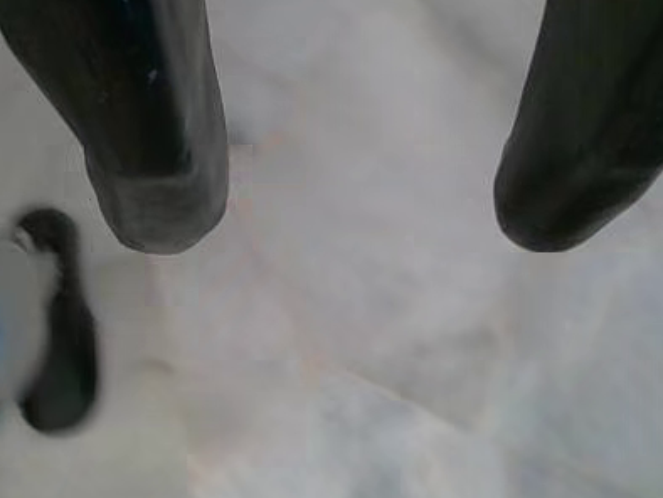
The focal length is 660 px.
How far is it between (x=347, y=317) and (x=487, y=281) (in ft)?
0.450

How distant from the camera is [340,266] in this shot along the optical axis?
1.990ft

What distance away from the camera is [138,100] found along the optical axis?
6.0 centimetres

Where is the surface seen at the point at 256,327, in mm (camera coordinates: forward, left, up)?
(586, 66, -69)

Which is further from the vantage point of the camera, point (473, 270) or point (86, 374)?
point (473, 270)

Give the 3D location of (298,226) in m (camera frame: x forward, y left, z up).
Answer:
(0.606, 0.030, 0.021)

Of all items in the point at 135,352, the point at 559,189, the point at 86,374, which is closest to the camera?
the point at 559,189

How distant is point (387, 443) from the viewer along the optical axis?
58.9cm

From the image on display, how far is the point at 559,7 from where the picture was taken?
3.12 inches

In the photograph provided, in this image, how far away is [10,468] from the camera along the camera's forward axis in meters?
0.540

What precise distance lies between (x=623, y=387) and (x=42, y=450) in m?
0.523

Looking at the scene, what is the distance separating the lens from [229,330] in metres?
0.582

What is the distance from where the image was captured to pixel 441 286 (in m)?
0.618

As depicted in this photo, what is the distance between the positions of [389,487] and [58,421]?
28.7 centimetres

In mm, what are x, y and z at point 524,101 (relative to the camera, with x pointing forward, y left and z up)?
(99, -29, 22)

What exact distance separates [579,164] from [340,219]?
0.535 meters

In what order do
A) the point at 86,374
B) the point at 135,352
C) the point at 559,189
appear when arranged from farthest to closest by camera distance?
1. the point at 135,352
2. the point at 86,374
3. the point at 559,189

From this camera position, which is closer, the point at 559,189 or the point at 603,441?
the point at 559,189

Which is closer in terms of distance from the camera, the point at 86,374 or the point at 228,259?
the point at 86,374

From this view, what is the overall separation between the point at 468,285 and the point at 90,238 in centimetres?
34.5

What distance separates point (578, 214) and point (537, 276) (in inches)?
22.60

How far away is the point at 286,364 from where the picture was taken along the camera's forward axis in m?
0.585

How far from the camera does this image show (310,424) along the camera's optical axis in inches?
22.85
